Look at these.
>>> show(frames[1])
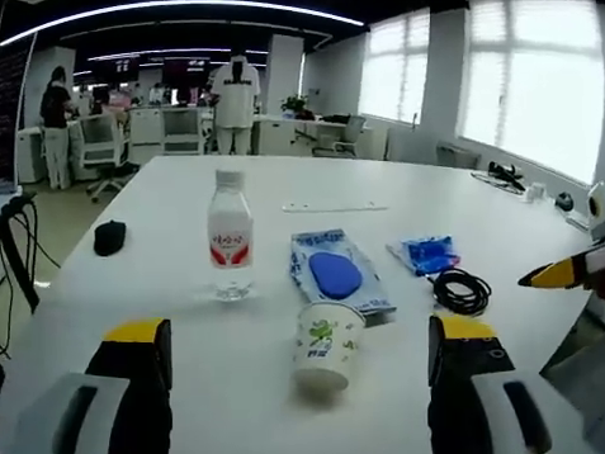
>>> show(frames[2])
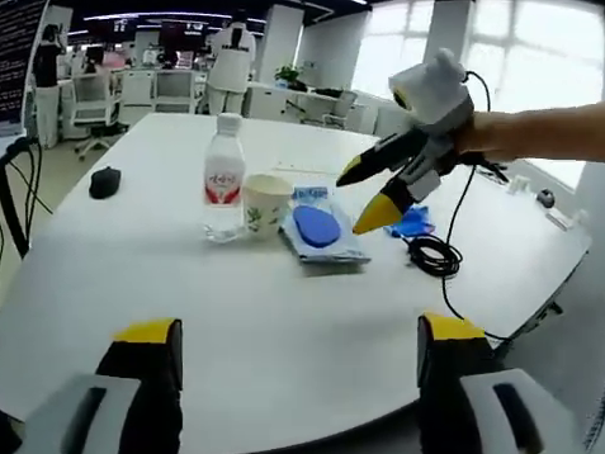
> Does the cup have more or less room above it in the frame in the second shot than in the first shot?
less
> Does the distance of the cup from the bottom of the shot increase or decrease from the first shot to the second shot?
increase
